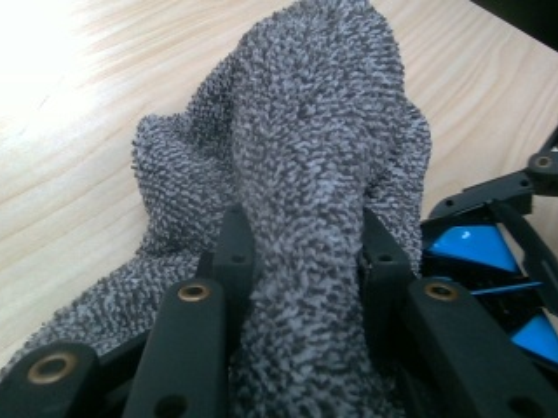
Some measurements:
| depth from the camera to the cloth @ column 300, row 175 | 7.8 centimeters. |
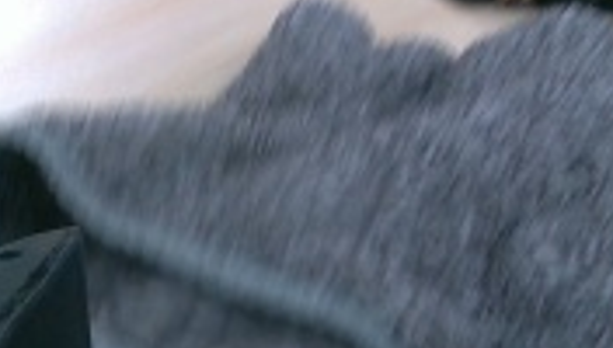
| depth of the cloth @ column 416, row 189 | 14.8 centimeters. |
